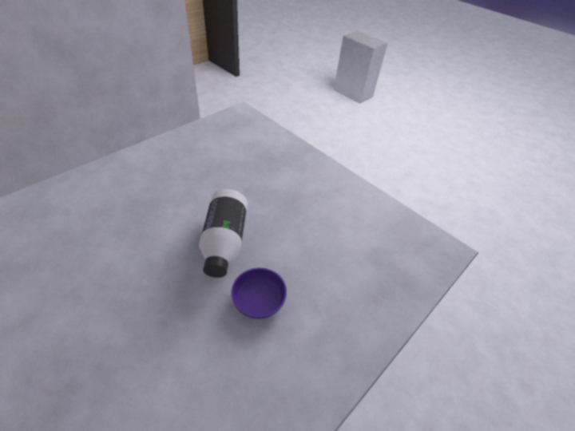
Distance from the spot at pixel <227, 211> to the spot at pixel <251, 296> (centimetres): 12 cm
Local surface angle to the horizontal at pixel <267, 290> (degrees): 0°
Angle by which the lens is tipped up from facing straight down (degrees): 43°
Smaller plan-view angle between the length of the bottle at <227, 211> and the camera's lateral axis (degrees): 88°
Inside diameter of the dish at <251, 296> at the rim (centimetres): 6 cm
